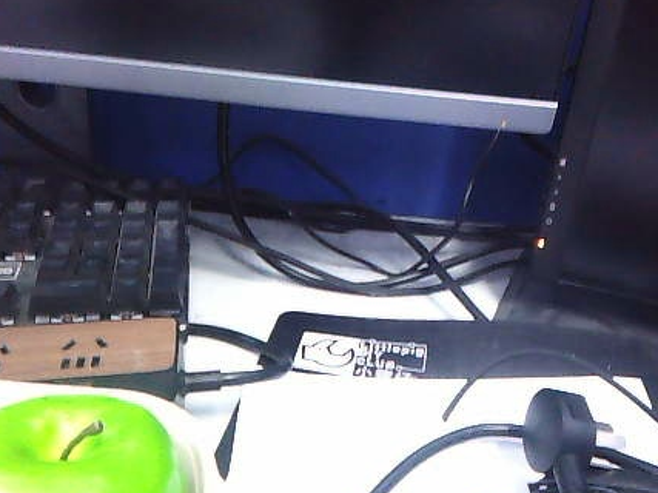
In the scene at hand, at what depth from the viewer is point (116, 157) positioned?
54.3cm

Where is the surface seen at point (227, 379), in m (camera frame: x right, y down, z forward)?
(-0.048, 0.063, 0.327)

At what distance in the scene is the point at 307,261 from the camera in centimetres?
49.0

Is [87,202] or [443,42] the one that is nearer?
[443,42]

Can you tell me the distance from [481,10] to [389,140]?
7.80 inches

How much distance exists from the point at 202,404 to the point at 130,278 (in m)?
0.077

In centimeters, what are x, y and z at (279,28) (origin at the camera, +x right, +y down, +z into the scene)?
(-2.5, -11.0, 35.5)

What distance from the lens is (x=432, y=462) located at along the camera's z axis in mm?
323

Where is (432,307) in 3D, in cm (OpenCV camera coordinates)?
(6.7, 4.0, 45.6)

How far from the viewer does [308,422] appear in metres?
0.343

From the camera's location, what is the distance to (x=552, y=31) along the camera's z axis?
35.3 cm

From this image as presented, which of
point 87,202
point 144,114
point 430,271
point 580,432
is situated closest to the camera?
point 580,432

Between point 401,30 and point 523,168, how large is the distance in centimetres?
22.6

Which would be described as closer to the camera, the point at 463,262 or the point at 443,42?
the point at 443,42

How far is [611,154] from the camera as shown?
38.2 cm

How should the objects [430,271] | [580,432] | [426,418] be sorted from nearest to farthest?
[580,432] < [426,418] < [430,271]

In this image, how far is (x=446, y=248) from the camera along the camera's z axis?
529 mm

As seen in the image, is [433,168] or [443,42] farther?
[433,168]

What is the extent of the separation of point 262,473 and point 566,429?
132 mm

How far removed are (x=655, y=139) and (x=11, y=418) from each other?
329mm

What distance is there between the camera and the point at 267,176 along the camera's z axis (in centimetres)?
55.7

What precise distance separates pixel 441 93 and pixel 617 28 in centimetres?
8.9

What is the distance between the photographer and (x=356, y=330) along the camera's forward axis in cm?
42.1
